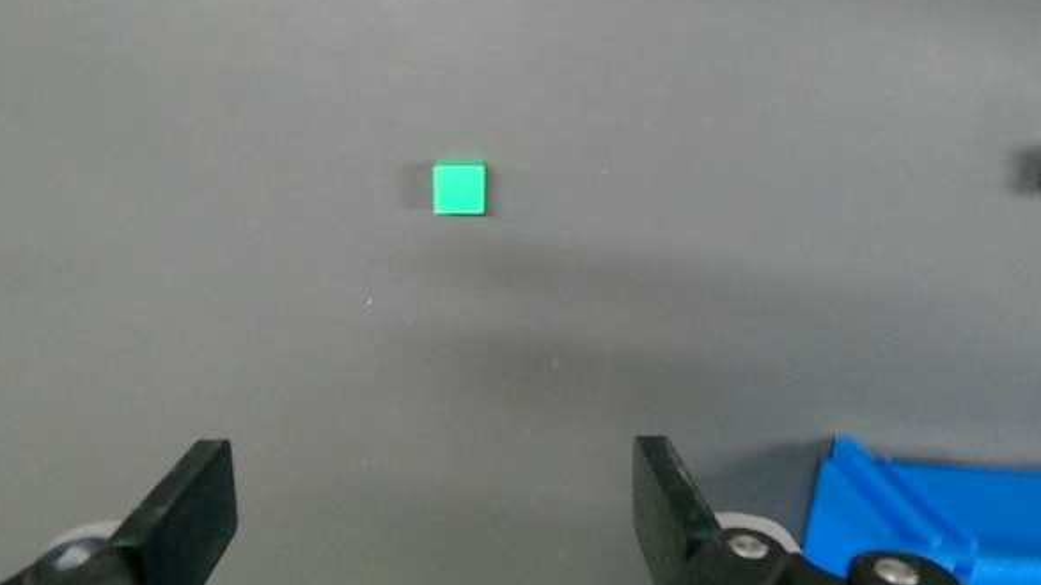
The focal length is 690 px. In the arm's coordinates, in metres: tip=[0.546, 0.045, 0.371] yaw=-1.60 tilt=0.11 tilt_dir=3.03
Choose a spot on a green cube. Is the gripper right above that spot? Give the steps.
Green cube: at (460, 181)
Going straight down, the gripper lands at: (469, 212)
Gap right in the picture ~ -0.007 m
Gap up in the picture ~ 0.024 m
Picture right, in the arm's axes = (cos(yaw), sin(yaw)) = (cos(-1.60), sin(-1.60)) = (-0.029, -1.000)
Picture up, in the arm's axes = (-sin(yaw), cos(yaw)) = (1.000, -0.029)
Move = gap right * picture right + gap up * picture up = -0.007 * (-0.029, -1.000) + 0.024 * (1.000, -0.029) = (0.024, 0.006) m
Goal = tip + move = (0.546, 0.045) + (0.024, 0.006) = (0.570, 0.051) m
Distance to move = sqrt(0.024**2 + 0.006**2) = 0.025 m
Lined up (within 0.02 m)? 0.025 >= 0.02, so no
